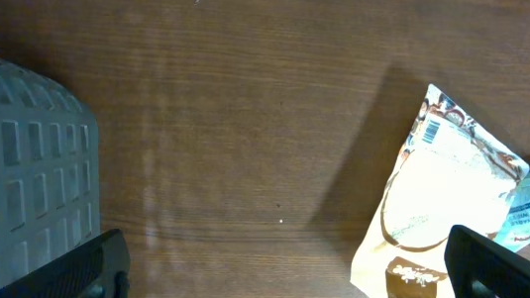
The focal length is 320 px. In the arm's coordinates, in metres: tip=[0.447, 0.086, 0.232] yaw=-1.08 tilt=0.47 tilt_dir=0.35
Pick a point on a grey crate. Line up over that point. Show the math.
Grey crate: at (34, 126)
Going straight down, the gripper lands at: (272, 164)
Offset right in the image ~ -0.162 m
Offset up in the image ~ 0.037 m
Image right, in the arm's axes = (cos(yaw), sin(yaw)) = (cos(-1.08), sin(-1.08)) = (0.471, -0.882)
Image up, in the arm's axes = (-sin(yaw), cos(yaw)) = (0.882, 0.471)
Move = offset right * image right + offset up * image up = -0.162 * (0.471, -0.882) + 0.037 * (0.882, 0.471) = (-0.044, 0.160) m
Target = tip + move = (0.447, 0.086) + (-0.044, 0.160) = (0.403, 0.246) m
Distance to move = sqrt((-0.044)**2 + 0.160**2) = 0.166 m
Already lined up (within 0.02 m)? 0.166 >= 0.02, so no
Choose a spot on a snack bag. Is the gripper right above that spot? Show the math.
Snack bag: at (459, 173)
Going straight down, the gripper lands at: (272, 164)
Offset right in the image ~ 0.183 m
Offset up in the image ~ -0.006 m
Image right, in the arm's axes = (cos(yaw), sin(yaw)) = (cos(-1.08), sin(-1.08)) = (0.471, -0.882)
Image up, in the arm's axes = (-sin(yaw), cos(yaw)) = (0.882, 0.471)
Move = offset right * image right + offset up * image up = 0.183 * (0.471, -0.882) + (-0.006) * (0.882, 0.471) = (0.081, -0.164) m
Target = tip + move = (0.447, 0.086) + (0.081, -0.164) = (0.528, -0.078) m
Distance to move = sqrt(0.081**2 + (-0.164)**2) = 0.183 m
Lined up (within 0.02 m)? 0.183 >= 0.02, so no
